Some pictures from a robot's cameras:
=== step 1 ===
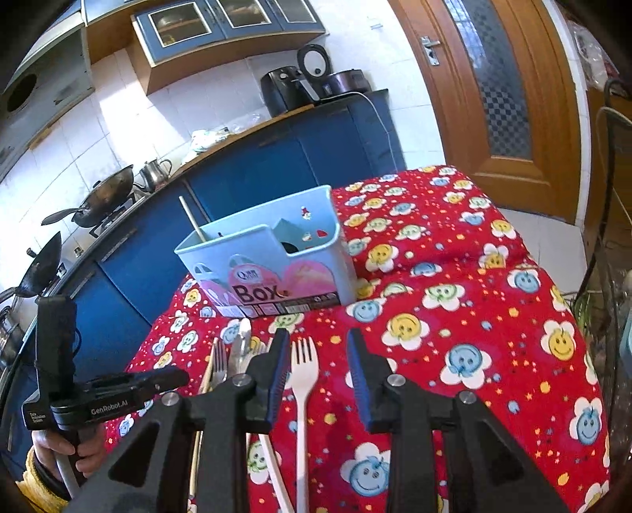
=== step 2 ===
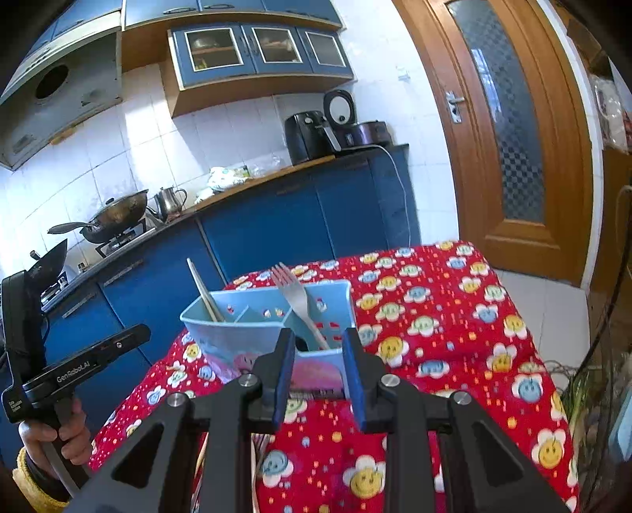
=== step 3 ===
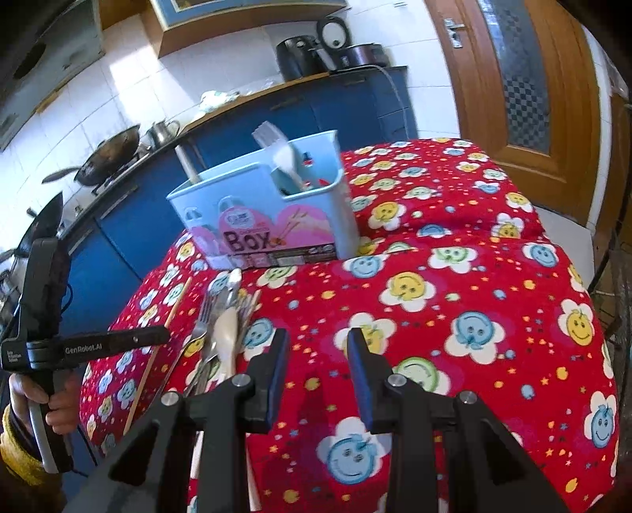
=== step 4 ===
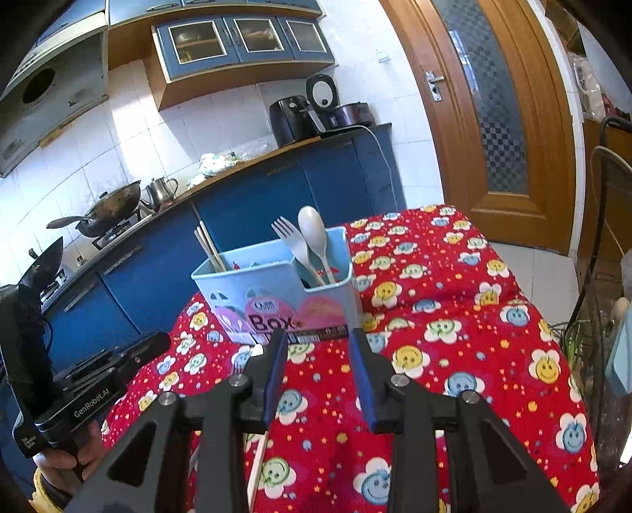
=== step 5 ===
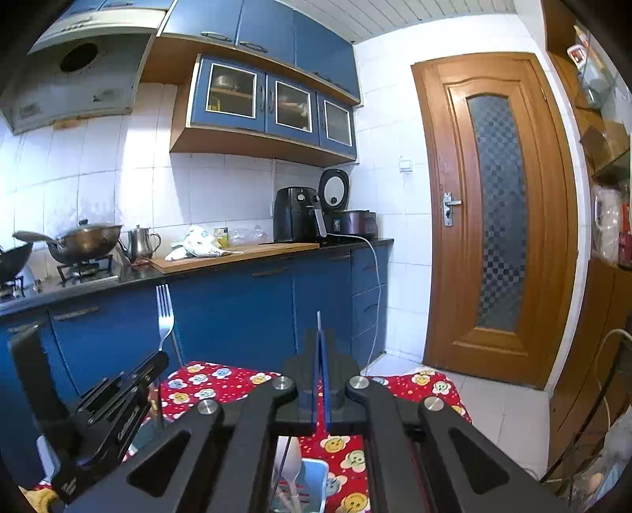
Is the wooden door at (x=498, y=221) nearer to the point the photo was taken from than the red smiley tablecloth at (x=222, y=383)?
No
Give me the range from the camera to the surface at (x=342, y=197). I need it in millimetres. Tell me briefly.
Estimated at 1532 mm.
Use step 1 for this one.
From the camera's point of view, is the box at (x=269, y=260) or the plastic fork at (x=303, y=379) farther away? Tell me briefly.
the box
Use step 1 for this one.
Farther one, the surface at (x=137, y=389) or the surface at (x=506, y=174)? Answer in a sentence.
The more distant is the surface at (x=506, y=174).
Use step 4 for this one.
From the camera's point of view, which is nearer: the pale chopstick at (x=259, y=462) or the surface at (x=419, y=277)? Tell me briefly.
the pale chopstick at (x=259, y=462)
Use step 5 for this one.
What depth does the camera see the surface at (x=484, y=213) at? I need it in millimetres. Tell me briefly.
Estimated at 995 mm.
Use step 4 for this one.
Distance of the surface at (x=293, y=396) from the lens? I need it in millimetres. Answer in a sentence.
The camera is 218 mm from the surface at (x=293, y=396).
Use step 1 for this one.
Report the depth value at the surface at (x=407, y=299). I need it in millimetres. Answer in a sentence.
I'd say 212 mm.
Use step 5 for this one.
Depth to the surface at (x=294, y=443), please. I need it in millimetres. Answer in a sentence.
That's 166 mm.
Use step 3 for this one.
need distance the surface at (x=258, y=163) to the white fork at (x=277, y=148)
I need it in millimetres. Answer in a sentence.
It comes to 59 mm.
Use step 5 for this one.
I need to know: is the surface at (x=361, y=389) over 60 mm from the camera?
Yes
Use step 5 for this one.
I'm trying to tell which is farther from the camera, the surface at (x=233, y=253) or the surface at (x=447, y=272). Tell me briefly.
The surface at (x=447, y=272).
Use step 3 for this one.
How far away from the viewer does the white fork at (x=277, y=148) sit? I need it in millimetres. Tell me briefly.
Roughly 217 mm from the viewpoint.
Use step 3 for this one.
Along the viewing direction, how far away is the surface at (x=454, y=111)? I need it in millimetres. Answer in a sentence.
The depth is 956 mm.
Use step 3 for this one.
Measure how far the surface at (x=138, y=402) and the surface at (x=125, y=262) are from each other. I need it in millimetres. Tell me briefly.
approx 607 mm
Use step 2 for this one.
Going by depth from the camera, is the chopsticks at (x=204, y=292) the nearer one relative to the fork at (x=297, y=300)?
No
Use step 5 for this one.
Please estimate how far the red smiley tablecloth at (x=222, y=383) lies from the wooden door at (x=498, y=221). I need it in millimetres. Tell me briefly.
Around 1321 mm.
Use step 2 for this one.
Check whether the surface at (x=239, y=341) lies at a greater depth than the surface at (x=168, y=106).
No
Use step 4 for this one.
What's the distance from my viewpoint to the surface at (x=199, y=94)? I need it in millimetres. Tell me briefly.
Close to 919 mm.
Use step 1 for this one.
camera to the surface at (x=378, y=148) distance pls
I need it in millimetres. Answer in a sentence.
It's 1191 mm away.
